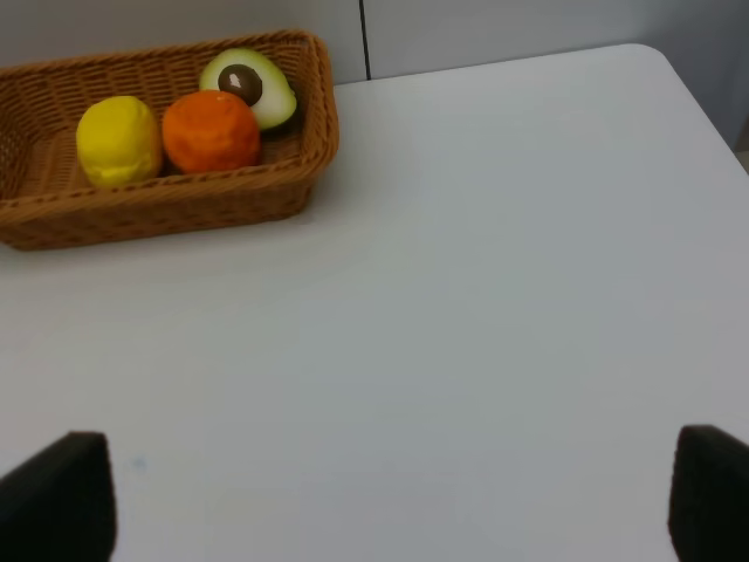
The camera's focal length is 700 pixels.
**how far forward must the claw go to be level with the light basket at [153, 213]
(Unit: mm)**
about 397 millimeters

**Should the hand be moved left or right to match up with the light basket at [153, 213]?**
left

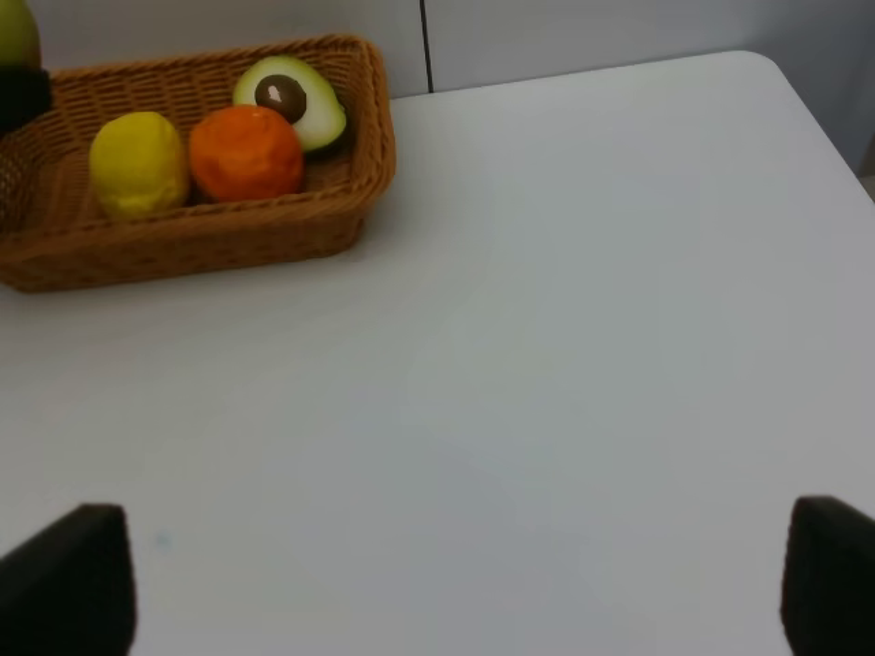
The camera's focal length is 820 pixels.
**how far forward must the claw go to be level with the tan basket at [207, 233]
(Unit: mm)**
about 375 millimeters

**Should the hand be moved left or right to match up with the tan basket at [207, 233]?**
left

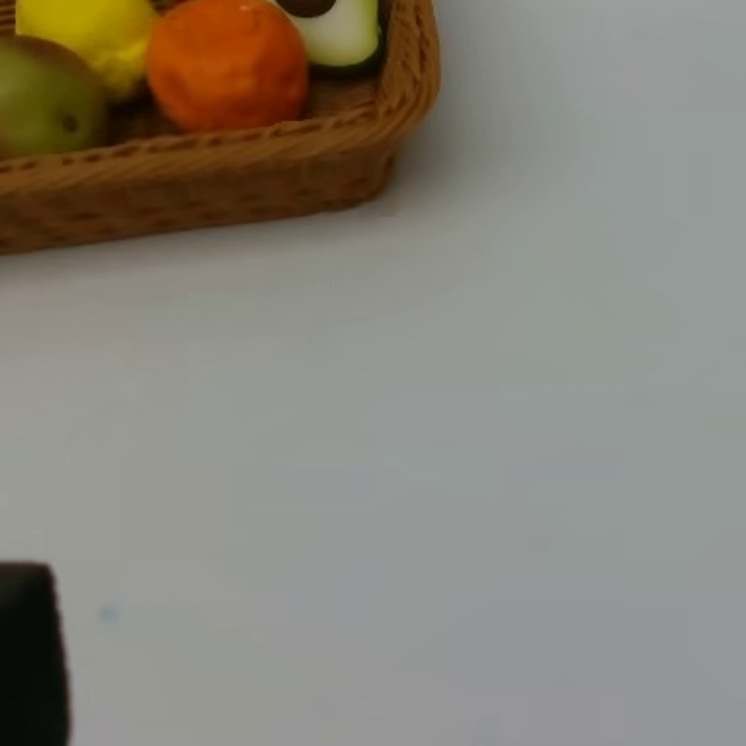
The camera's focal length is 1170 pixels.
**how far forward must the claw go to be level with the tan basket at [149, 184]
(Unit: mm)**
about 382 millimeters

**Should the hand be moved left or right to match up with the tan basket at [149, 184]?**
left

